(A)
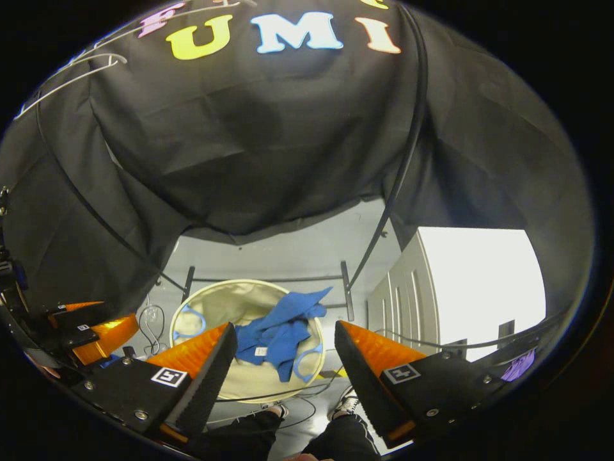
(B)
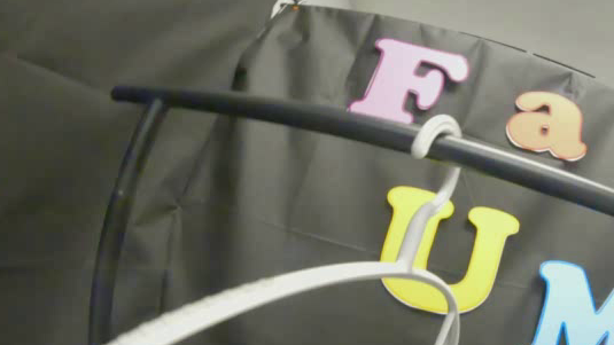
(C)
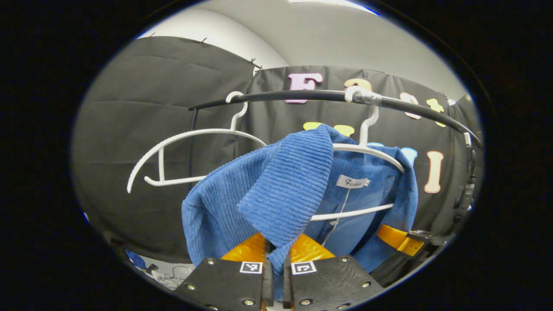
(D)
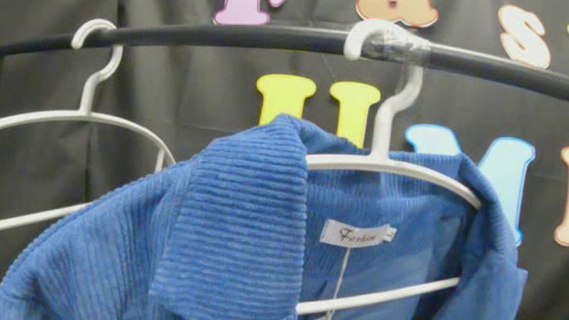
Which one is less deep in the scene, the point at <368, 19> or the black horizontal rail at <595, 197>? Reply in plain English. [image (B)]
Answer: The black horizontal rail at <595, 197> is closer to the camera.
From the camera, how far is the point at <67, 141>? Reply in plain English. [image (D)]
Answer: Maybe 99.0cm.
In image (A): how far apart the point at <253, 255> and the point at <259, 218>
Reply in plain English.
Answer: ~24.7cm
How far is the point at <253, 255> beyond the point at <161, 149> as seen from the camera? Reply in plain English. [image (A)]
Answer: Estimated 44.9cm.
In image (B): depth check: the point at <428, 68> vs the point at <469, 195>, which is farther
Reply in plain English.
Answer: It's the point at <428, 68>.
